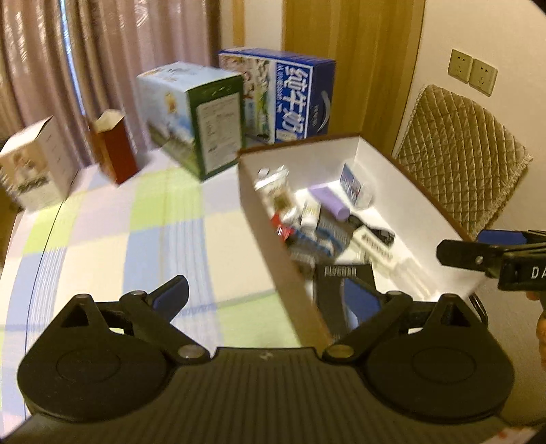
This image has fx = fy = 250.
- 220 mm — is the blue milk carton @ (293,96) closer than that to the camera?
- No
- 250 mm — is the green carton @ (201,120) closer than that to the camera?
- No
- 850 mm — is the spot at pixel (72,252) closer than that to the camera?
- Yes
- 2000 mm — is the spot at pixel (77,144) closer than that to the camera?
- Yes
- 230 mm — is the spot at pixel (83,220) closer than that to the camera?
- No
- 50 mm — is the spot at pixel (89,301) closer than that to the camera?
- No
